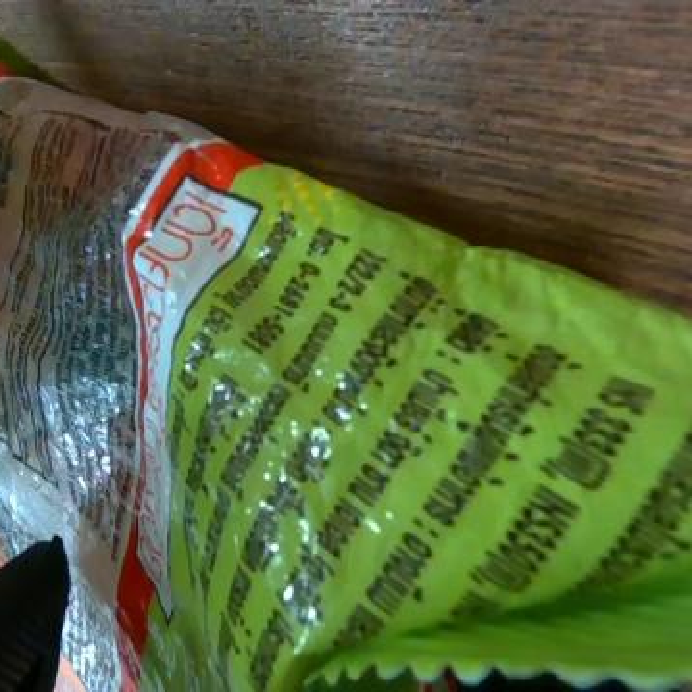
lateral delta fingertips to the packet located at column 389, row 458 Right: 1.4 centimeters
Which one, up or down in the camera frame, makes the tool point straight at the packet located at column 389, row 458? Up
The packet located at column 389, row 458 is how far from the camera? Approx. 6.3 centimeters
